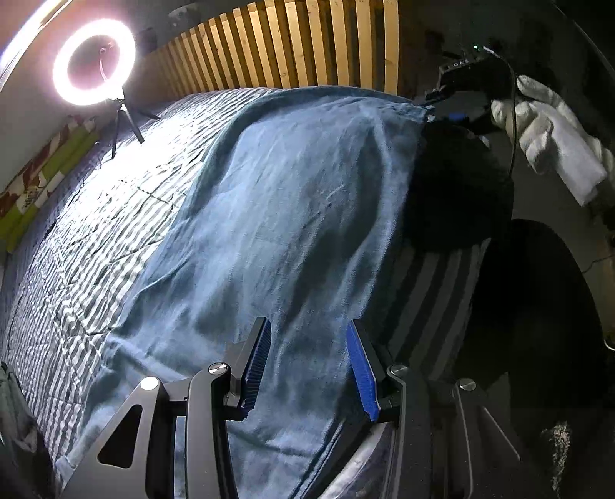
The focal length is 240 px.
Looking through the camera, the spot at (196, 415) is about 5.1 cm away.
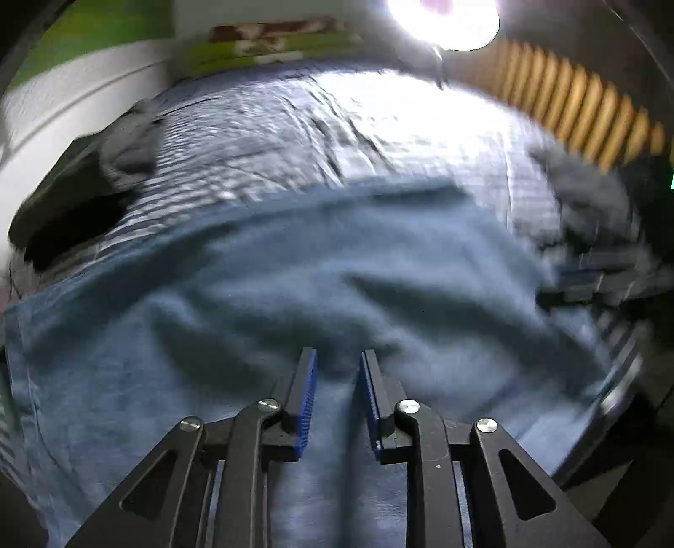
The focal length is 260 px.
Looking through the camera, the spot at (528, 417) is about 11.3 cm away.
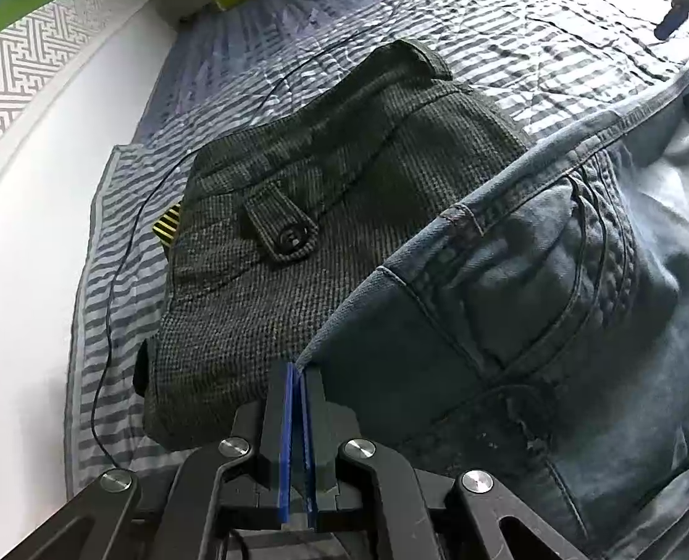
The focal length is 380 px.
Looking through the camera, the spot at (363, 274) is about 16.9 cm away.
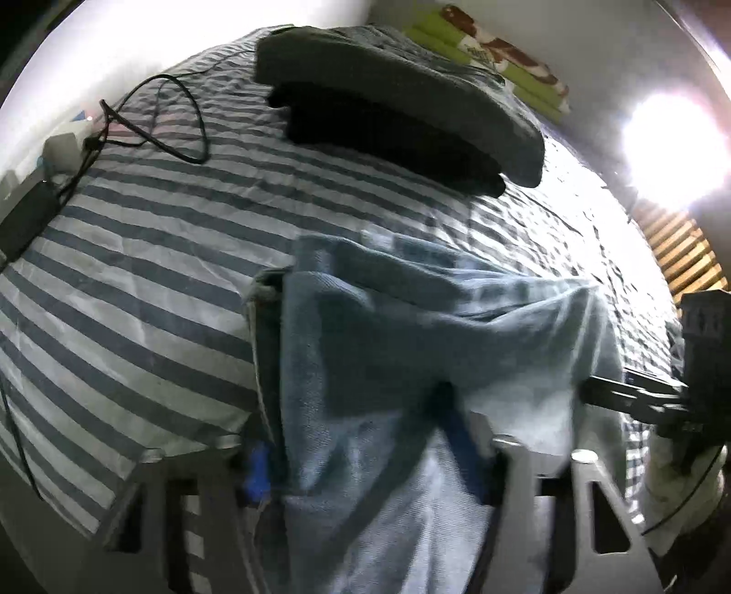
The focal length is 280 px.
Looking through the camera, the spot at (334, 314) is about 9.0 cm away.
